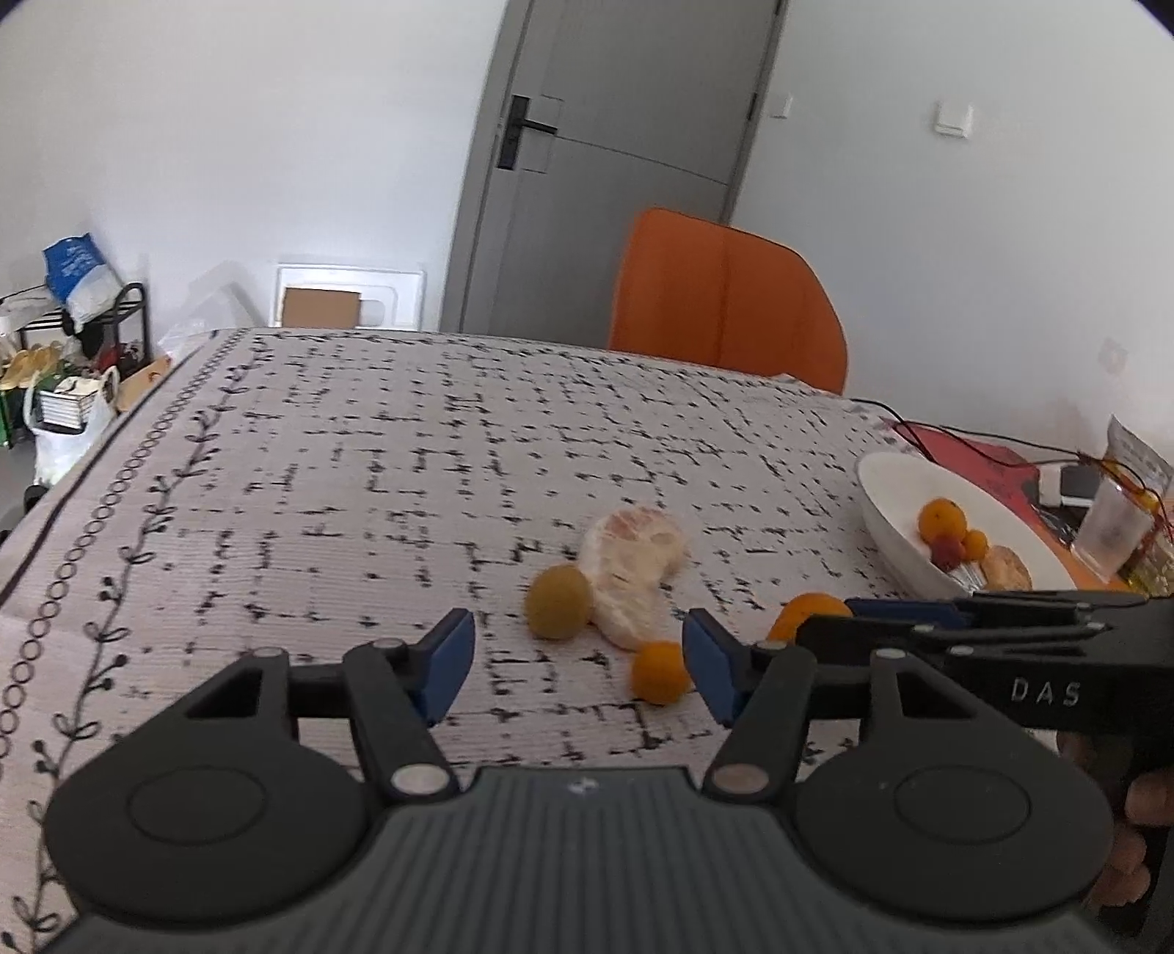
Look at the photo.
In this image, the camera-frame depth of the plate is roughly 0.366 metres.
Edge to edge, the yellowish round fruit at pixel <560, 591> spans 0.026 metres.
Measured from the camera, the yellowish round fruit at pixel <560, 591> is 0.202 metres away.
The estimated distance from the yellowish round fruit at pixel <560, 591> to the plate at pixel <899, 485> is 0.301 metres.
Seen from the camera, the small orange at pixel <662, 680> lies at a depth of 0.184 metres.
